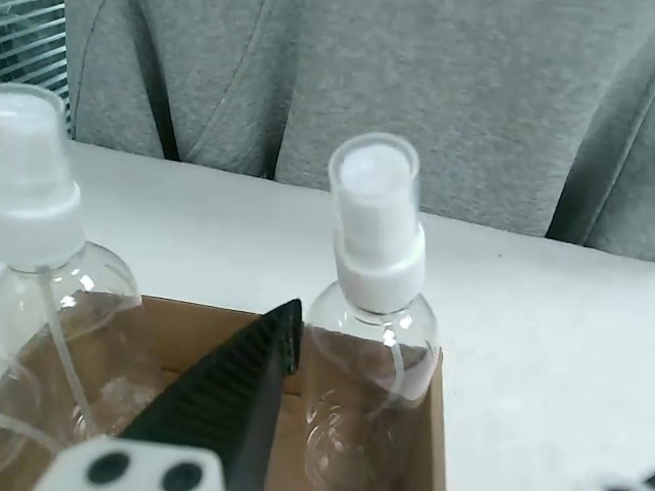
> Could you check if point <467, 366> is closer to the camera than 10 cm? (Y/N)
N
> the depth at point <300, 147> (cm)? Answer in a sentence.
From the lens, point <300, 147> is about 35.3 cm away.
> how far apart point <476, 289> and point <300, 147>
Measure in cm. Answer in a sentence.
The distance separating point <476, 289> and point <300, 147> is roughly 16.7 cm.
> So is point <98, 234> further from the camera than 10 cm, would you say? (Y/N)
Y
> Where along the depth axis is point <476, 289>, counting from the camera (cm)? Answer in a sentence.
The distance between the lens and point <476, 289> is 28.5 cm.
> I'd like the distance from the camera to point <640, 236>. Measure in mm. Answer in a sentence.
The z-distance from the camera to point <640, 236> is 328 mm.
